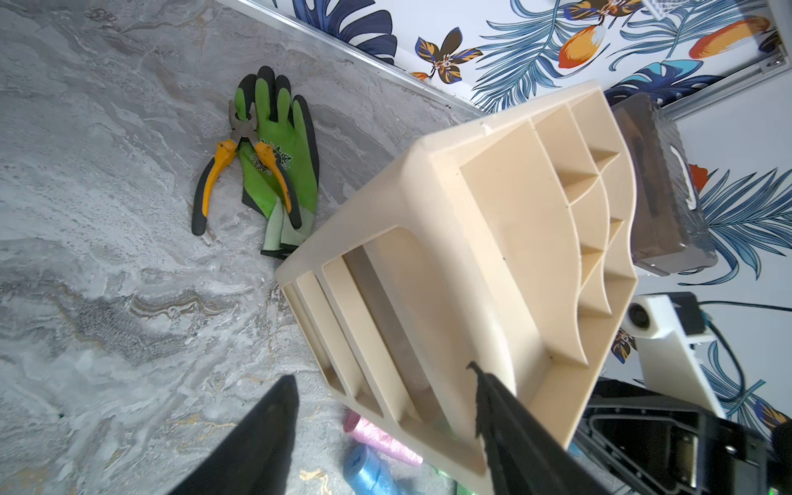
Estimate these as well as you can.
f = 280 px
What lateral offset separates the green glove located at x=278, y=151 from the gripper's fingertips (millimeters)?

left: 142 millimeters

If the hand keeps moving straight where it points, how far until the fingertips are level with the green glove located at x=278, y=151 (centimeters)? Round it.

~30 centimeters

